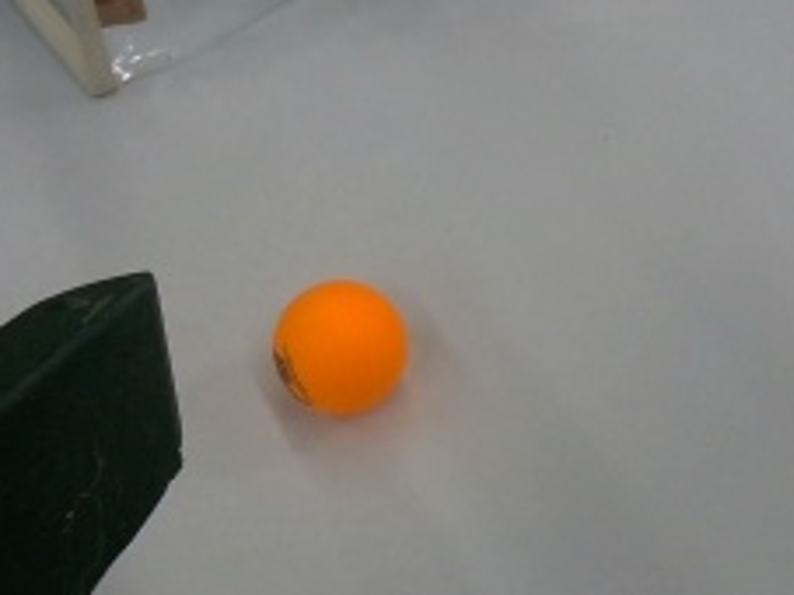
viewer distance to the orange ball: 21.5 cm.
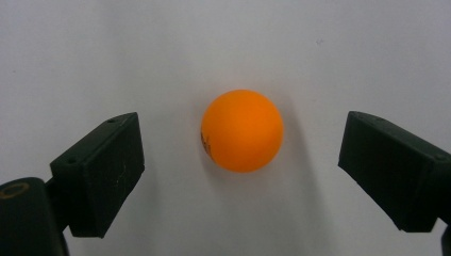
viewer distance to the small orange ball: 9.8 cm.
